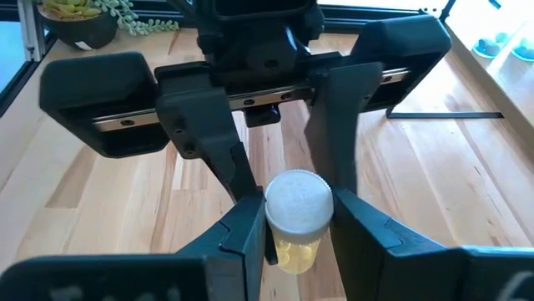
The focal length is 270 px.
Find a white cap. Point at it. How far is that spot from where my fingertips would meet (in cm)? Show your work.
Where the fingertips would meet: at (298, 196), depth ~ 10.9 cm
White cap: at (299, 205), depth ~ 9.4 cm
Ahead = object depth - fingertip depth = 9.4 - 10.9 = -1.5 cm
Right of the fingertips ~ -0.1 cm
Down from the fingertips ~ 0.0 cm
Straight-line distance = sqrt(ahead**2 + right**2 + down**2) = sqrt((-1.5)**2 + (-0.1)**2 + 0.0**2) = 1.5 cm
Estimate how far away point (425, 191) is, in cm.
32.4
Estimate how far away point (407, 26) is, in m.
0.139
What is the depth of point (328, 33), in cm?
51.8
